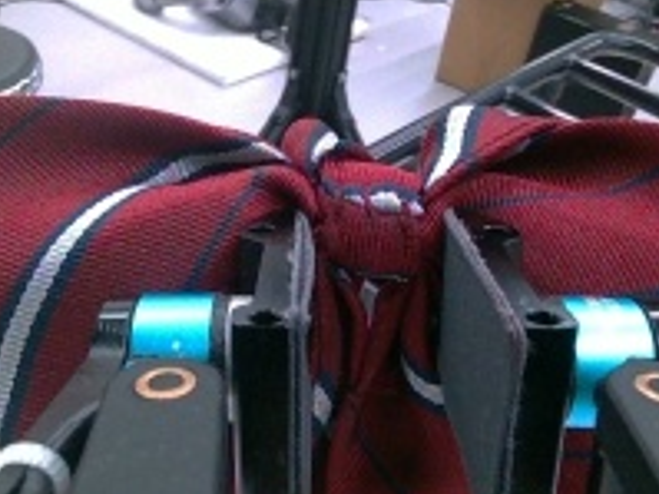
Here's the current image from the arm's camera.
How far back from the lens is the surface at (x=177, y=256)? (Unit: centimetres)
8.7

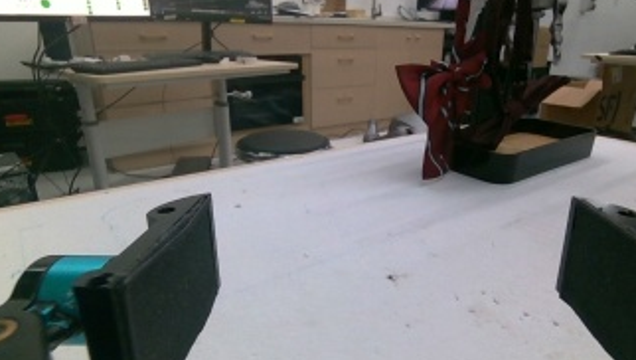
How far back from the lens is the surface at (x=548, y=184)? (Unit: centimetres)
39.6

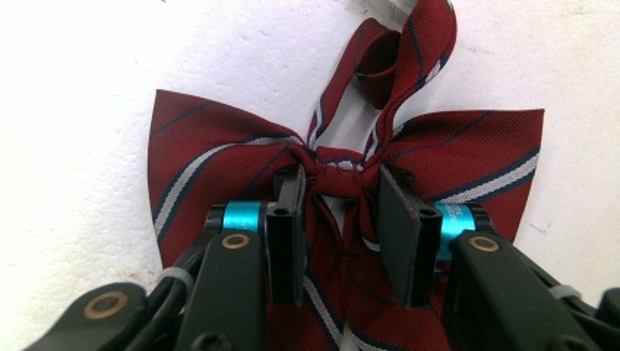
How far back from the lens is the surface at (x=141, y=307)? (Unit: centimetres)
5.4

